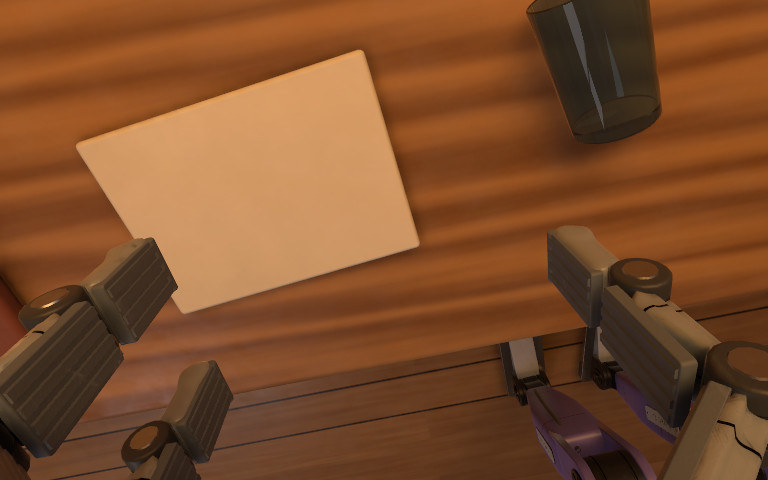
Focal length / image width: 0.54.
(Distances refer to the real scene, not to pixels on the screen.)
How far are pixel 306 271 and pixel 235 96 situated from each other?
148mm

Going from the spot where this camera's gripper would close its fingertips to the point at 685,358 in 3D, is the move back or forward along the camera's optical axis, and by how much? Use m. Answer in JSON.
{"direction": "back", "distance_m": 0.065}

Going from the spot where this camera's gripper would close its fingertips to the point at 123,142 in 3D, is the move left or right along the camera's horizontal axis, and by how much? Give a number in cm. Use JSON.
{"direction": "left", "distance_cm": 18.2}

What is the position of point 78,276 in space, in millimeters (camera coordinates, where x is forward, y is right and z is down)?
(361, -260, 31)

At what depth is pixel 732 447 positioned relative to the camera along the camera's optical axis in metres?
0.073

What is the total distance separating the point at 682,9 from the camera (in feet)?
0.964

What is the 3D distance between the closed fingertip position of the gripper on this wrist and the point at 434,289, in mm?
240

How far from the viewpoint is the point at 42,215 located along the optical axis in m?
0.335

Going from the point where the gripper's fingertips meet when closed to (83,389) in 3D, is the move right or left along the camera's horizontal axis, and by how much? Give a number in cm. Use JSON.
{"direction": "left", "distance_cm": 6.6}

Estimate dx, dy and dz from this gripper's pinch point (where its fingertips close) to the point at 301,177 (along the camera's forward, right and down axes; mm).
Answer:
(171, -58, -66)

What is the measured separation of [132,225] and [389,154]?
0.210 m

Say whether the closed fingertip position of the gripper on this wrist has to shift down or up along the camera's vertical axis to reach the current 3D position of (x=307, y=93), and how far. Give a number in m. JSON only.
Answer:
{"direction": "up", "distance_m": 0.121}

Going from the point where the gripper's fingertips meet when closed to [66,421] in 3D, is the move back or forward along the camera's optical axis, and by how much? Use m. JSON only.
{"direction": "back", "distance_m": 0.060}

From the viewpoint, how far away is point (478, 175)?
340 millimetres

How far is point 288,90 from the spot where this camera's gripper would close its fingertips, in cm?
19.8

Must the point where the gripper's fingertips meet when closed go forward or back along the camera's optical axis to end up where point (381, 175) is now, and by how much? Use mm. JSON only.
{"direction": "forward", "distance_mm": 174}

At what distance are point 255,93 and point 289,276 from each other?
14.9 cm

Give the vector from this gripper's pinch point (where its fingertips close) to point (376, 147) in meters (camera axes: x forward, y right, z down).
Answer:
(0.164, 0.000, -0.087)

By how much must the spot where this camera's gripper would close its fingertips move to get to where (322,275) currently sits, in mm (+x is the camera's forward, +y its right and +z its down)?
(220, -49, 13)

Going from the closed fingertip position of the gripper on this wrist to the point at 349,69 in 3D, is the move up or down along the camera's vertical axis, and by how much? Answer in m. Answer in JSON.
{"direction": "up", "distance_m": 0.135}
